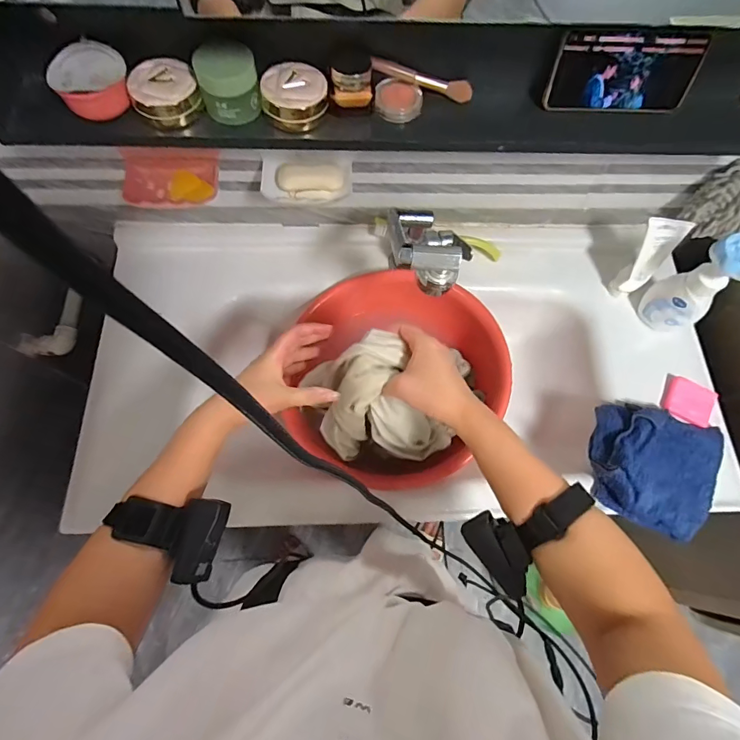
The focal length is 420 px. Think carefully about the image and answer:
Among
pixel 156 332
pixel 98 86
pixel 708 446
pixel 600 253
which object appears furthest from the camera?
pixel 600 253

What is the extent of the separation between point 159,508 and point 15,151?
55.1 centimetres

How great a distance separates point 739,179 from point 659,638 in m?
0.687

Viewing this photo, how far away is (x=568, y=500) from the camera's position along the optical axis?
35.7 cm

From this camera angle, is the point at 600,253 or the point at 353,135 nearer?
the point at 353,135

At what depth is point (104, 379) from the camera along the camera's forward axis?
25.96 inches

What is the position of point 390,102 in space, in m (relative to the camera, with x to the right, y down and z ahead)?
(0.025, -0.315, 0.491)

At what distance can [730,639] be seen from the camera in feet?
4.333

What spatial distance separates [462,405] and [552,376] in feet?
1.520

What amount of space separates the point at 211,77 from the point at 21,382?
2.013 ft

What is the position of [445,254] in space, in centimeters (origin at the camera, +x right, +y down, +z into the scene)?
(8.4, -12.8, 46.2)

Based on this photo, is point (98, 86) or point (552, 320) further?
point (552, 320)

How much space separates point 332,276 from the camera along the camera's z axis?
82.1 centimetres

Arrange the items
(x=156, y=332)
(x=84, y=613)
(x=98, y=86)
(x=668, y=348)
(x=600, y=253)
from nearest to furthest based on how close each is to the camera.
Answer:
(x=156, y=332) → (x=84, y=613) → (x=98, y=86) → (x=668, y=348) → (x=600, y=253)

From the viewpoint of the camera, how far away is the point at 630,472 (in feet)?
2.032

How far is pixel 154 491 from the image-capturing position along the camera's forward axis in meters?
0.375

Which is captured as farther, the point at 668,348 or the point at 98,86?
the point at 668,348

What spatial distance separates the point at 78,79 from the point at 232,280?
392mm

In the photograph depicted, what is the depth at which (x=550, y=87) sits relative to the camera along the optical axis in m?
0.487

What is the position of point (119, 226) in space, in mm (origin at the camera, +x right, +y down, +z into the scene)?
(-447, -256, 746)

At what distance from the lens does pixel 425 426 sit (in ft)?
1.812

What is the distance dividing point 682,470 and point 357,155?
682mm

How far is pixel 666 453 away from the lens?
0.639 metres
